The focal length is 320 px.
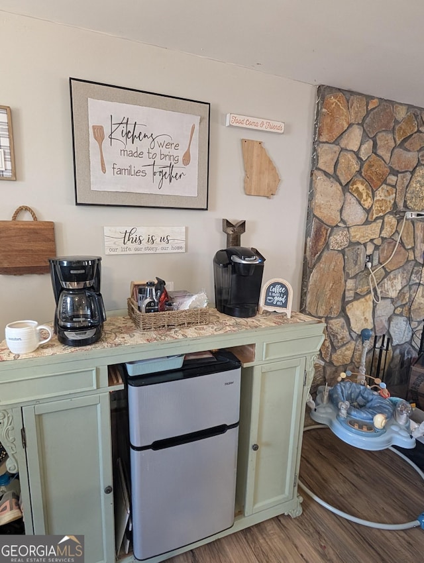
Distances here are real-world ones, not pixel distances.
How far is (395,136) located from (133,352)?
7.28 ft

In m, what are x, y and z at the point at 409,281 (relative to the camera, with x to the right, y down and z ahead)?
(1.56, 0.00, 2.52)

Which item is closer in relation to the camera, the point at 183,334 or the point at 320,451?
the point at 183,334

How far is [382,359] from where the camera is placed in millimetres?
2559

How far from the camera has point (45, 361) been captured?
1.04 m

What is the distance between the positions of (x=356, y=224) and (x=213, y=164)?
43.2 inches

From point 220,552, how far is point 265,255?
4.88 ft

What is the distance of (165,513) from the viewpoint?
131 cm

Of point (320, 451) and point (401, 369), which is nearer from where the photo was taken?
point (320, 451)

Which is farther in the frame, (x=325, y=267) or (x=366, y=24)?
(x=325, y=267)

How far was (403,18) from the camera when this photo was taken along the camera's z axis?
124 centimetres

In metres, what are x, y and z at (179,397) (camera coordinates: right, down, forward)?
(-0.13, 0.45, 1.24)

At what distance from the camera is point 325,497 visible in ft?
5.70

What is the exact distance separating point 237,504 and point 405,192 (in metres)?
2.28

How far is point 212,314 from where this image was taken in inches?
60.4

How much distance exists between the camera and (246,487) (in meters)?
1.51

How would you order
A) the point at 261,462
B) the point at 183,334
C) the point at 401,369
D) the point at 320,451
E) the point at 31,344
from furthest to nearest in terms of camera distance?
the point at 401,369 > the point at 320,451 > the point at 261,462 > the point at 183,334 > the point at 31,344

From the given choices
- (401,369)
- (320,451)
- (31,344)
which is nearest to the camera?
(31,344)

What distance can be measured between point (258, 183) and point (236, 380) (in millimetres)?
1079

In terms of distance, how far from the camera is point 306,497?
174cm

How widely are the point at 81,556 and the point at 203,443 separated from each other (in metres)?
0.58

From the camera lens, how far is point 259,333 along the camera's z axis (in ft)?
4.49

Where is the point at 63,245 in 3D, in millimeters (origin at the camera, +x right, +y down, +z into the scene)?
(-685, -166, 1477)
